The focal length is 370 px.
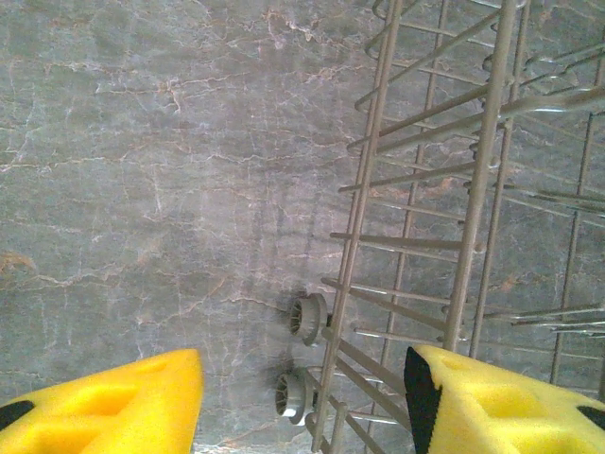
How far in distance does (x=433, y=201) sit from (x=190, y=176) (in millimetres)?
196

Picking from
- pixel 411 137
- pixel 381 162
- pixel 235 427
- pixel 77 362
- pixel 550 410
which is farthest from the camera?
pixel 381 162

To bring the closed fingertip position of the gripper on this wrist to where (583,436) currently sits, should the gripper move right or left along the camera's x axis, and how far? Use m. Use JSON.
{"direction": "right", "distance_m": 0.041}

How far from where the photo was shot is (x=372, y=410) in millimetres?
282

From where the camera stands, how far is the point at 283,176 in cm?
26.9

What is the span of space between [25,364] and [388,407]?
0.687 ft

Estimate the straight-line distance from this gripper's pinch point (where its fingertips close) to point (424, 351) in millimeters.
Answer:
30

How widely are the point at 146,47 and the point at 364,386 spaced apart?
0.786 ft

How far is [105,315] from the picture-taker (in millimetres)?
232

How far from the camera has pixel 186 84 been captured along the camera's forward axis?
24.7cm

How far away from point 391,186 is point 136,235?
0.192 metres

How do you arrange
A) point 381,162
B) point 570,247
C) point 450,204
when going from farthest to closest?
point 570,247
point 450,204
point 381,162

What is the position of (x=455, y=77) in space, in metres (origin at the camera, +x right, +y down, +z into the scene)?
(0.134, -0.128, 0.314)

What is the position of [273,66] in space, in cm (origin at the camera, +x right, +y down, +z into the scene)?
(-1.7, -11.6, 26.7)

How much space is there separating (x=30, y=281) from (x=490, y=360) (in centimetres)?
36.0

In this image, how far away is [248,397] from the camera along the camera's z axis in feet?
0.853

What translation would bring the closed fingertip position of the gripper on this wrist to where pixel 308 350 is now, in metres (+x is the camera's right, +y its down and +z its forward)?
(0.007, 0.056, 0.181)

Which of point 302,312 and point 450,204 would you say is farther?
point 450,204

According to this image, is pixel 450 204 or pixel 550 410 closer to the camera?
pixel 550 410

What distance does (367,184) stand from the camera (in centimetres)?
20.0

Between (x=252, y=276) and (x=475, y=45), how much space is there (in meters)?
0.277

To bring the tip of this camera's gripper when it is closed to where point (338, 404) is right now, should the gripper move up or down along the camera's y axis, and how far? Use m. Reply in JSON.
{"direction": "down", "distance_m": 0.052}

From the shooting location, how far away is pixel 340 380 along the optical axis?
28.3 centimetres

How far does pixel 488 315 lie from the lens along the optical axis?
32.6cm

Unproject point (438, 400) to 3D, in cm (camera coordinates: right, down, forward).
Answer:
(2.7, 3.3, 7.1)

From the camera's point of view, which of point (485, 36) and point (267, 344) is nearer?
point (267, 344)

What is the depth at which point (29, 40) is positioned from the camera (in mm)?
219
